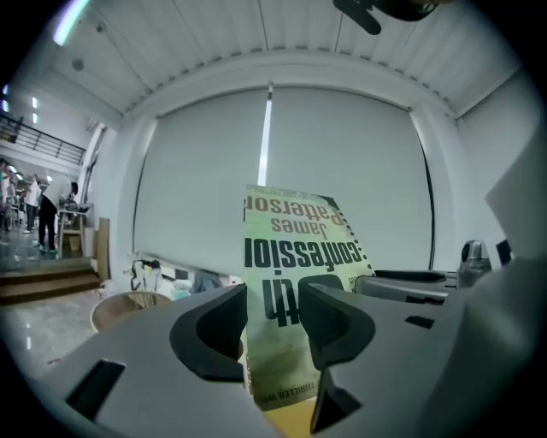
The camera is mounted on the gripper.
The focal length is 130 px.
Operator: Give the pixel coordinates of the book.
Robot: (291, 257)
